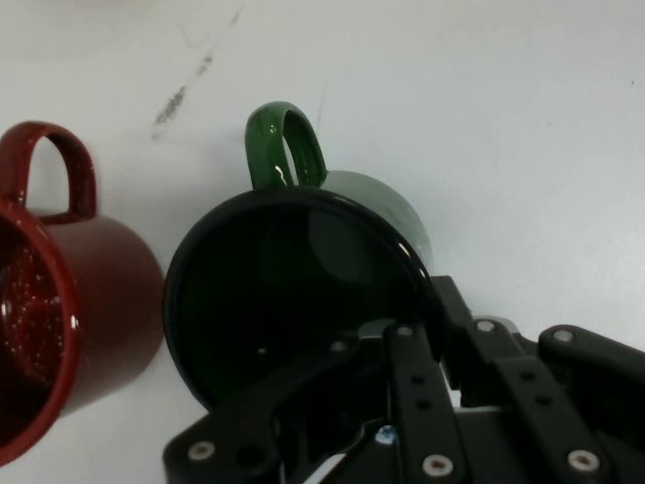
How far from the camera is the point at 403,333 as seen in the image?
0.505 feet

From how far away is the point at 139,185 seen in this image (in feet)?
0.967

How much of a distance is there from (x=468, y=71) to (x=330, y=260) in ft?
0.349

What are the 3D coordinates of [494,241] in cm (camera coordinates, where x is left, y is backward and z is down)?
(-7.7, -27.4, 0.0)

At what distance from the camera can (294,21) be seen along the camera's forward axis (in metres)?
0.284

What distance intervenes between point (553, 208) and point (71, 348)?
7.98 inches

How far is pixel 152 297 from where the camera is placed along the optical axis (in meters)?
0.276

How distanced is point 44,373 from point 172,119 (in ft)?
0.450

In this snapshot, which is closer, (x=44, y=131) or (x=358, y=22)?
(x=44, y=131)

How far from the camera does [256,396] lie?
12.7cm

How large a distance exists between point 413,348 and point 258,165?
0.284 ft

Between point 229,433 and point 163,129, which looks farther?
point 163,129

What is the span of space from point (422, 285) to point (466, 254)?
0.103 metres

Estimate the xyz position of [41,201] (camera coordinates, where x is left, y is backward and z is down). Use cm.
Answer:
(13.8, -30.1, -2.0)

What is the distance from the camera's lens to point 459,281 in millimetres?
277

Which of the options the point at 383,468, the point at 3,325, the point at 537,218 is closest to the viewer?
the point at 383,468

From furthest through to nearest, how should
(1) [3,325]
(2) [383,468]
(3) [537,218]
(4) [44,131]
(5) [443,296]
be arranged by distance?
(1) [3,325], (3) [537,218], (4) [44,131], (5) [443,296], (2) [383,468]

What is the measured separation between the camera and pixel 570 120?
0.882 feet

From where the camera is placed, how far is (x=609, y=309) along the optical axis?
26.9 cm

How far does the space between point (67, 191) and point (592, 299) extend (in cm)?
24.8

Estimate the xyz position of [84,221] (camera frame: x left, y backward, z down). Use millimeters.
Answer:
(102, -262, -9)

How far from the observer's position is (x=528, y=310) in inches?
10.76

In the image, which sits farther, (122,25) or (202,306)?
(122,25)
